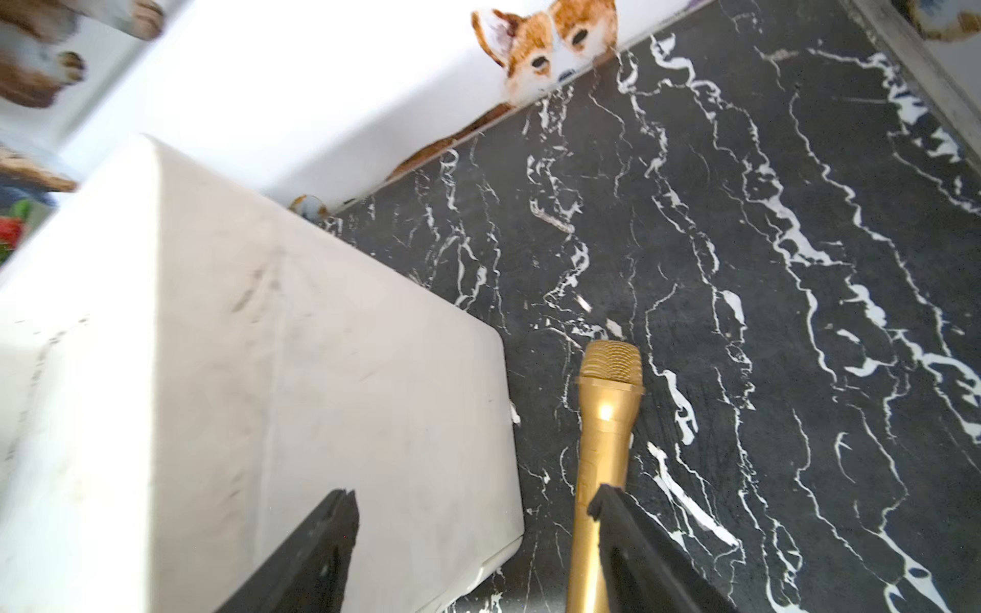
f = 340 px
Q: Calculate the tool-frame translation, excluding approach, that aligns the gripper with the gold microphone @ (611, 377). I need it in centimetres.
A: right by 9.1 cm, down by 6.3 cm
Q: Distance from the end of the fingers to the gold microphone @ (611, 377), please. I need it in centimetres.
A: approx. 17.9 cm
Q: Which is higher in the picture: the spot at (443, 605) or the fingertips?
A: the fingertips
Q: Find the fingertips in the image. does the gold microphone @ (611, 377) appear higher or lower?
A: higher
